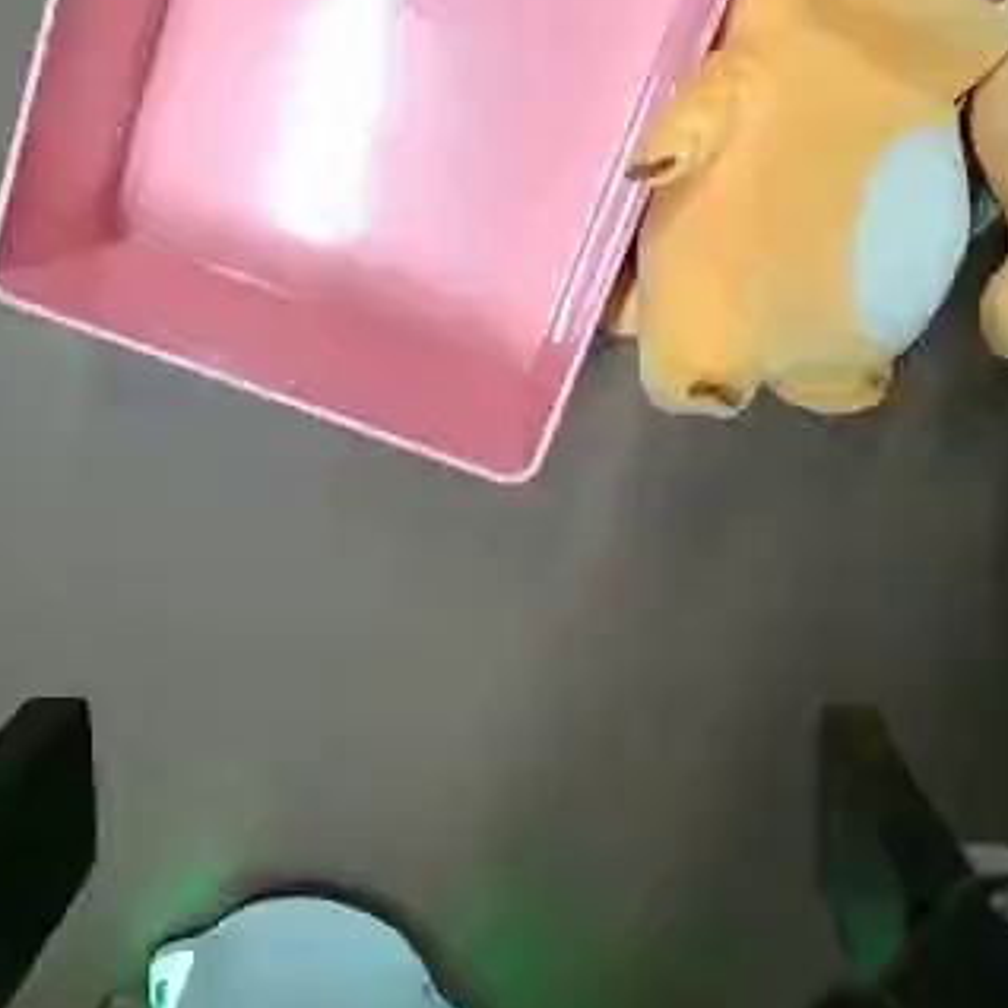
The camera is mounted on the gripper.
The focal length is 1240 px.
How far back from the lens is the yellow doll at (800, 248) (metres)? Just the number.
0.446
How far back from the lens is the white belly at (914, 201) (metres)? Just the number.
0.451
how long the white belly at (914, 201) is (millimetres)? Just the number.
80
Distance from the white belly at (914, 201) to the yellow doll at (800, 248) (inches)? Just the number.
1.8
